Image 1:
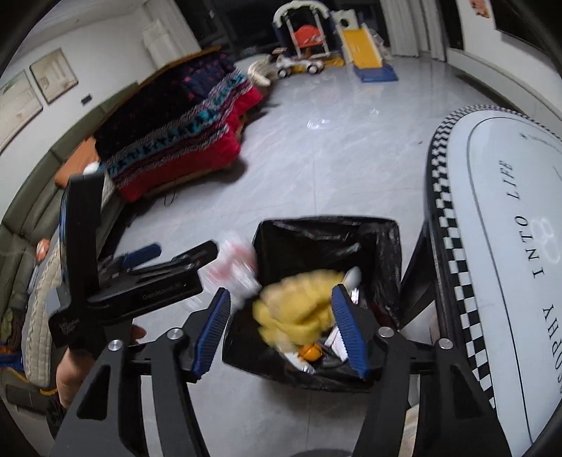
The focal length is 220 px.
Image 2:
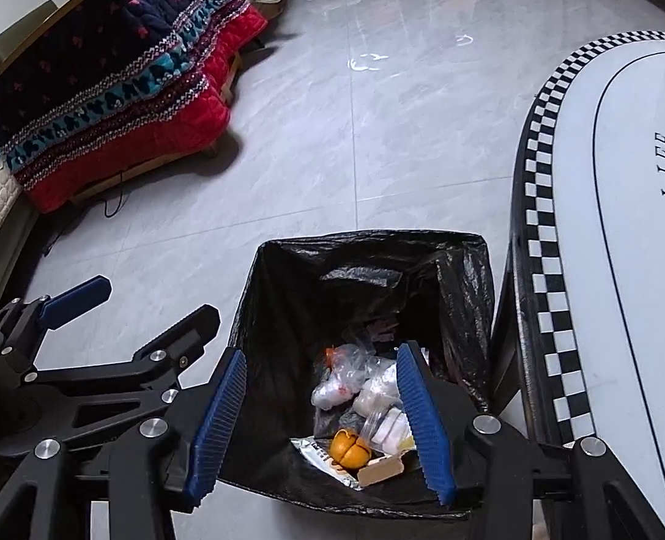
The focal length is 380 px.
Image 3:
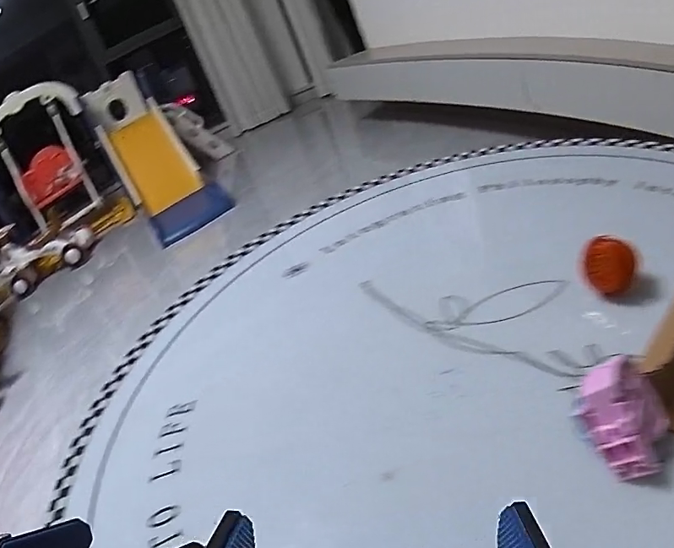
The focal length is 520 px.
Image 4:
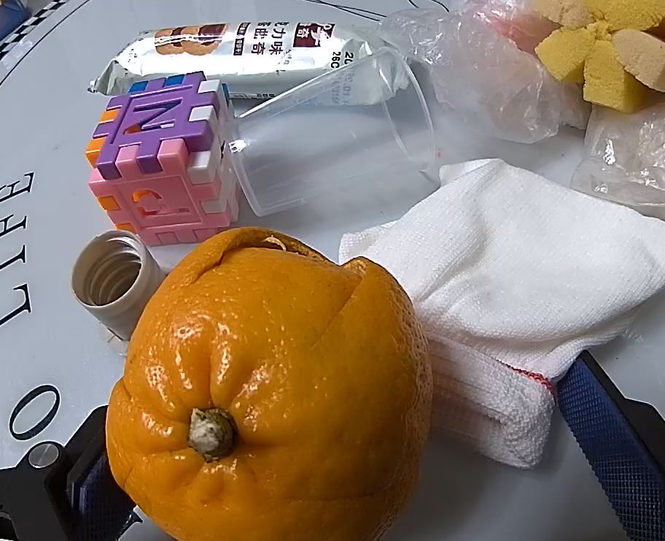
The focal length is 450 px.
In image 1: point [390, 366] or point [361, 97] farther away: point [361, 97]
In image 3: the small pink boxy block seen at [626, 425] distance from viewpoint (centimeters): 21.7
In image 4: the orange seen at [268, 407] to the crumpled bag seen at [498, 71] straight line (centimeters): 12.7
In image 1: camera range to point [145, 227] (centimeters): 115.4
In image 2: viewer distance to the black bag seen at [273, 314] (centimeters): 57.0
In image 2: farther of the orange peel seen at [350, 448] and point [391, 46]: point [391, 46]
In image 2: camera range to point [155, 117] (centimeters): 93.3
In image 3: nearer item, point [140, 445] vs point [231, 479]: point [231, 479]
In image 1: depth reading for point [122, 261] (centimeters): 18.5
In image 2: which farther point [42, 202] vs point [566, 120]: point [42, 202]
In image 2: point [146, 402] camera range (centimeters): 12.0
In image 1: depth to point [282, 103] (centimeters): 159.5
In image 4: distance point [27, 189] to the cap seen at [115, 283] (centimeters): 9.5
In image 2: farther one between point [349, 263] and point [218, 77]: point [218, 77]
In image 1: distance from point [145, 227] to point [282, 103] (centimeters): 145.0
